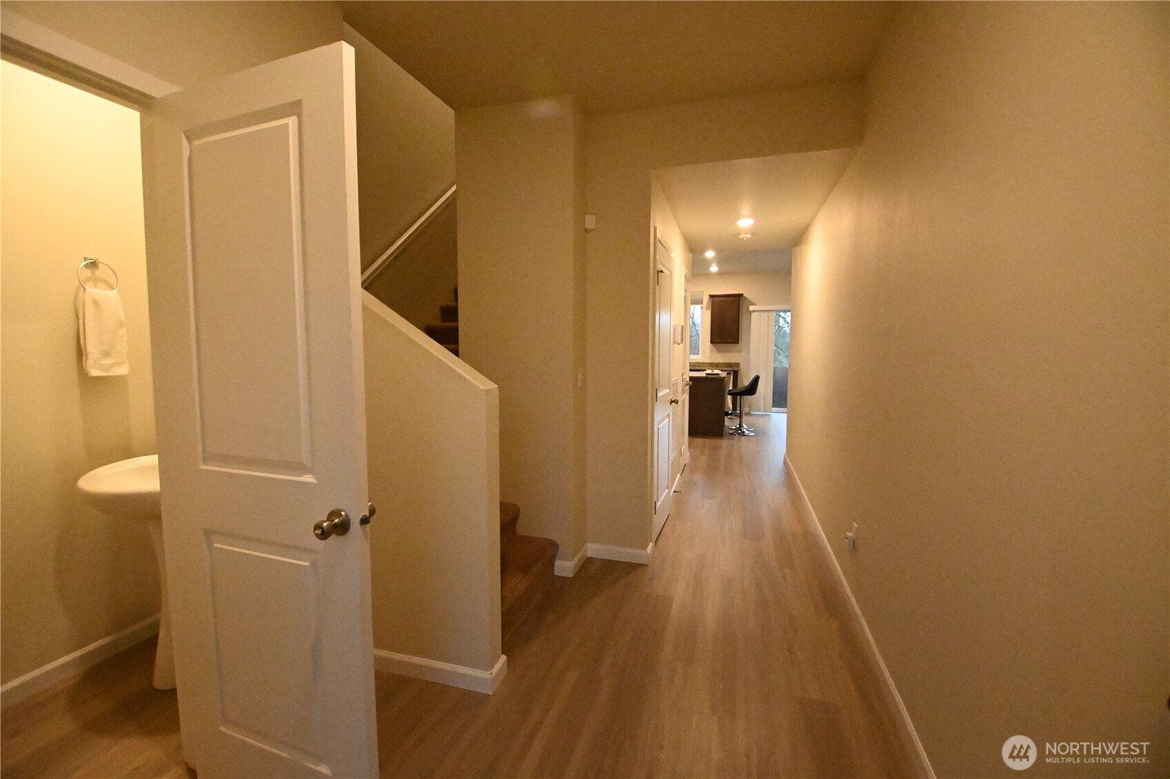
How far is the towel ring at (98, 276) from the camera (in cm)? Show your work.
Edges: (76, 275), (118, 275)
Real size: about 16.9 cm
Size in pixels = 118 - 76 = 42 px
Focal length: about 490 px
Depth = focal length * real size / size in pixels = 490 * 16.9 / 42 = 197.2 cm
